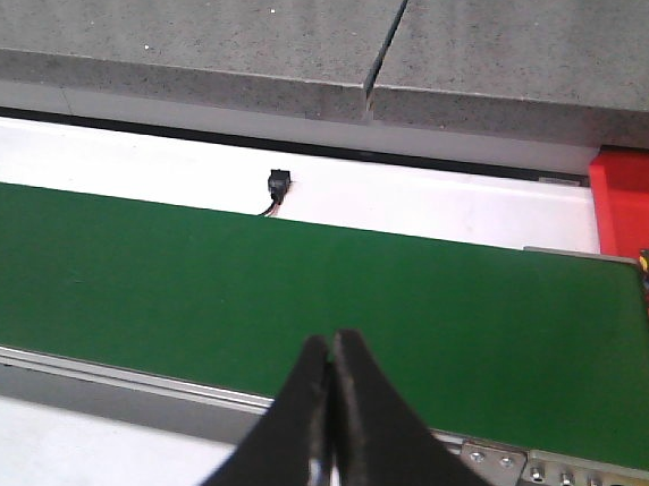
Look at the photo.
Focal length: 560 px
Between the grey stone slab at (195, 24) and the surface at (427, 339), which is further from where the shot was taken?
The grey stone slab at (195, 24).
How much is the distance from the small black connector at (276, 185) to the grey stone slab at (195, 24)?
It's about 23.0cm.
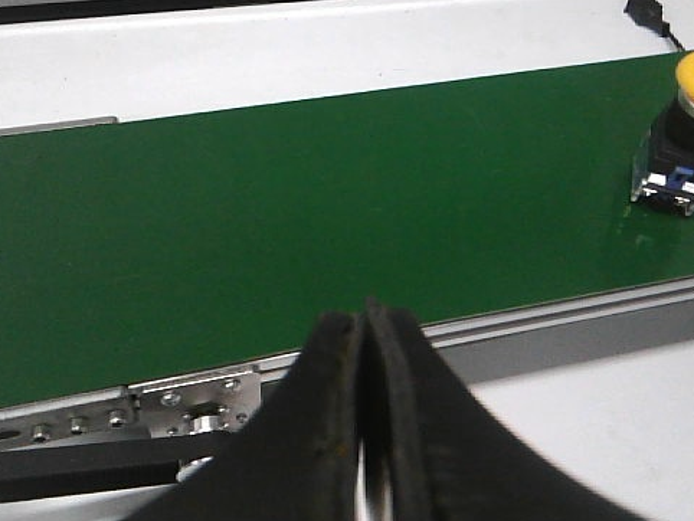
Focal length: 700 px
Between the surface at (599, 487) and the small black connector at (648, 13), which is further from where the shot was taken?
The small black connector at (648, 13).
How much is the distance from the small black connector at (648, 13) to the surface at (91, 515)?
It's about 50.2cm.
